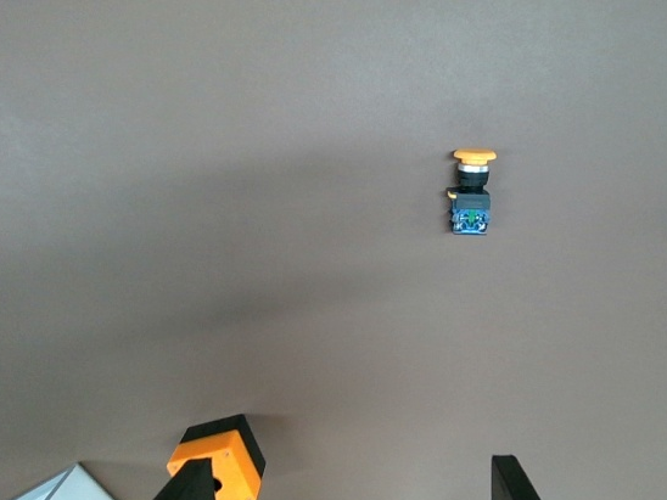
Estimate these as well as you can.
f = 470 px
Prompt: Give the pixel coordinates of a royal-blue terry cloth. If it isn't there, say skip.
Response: skip

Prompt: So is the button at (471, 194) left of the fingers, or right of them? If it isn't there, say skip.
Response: right

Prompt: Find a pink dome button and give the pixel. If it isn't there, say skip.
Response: skip

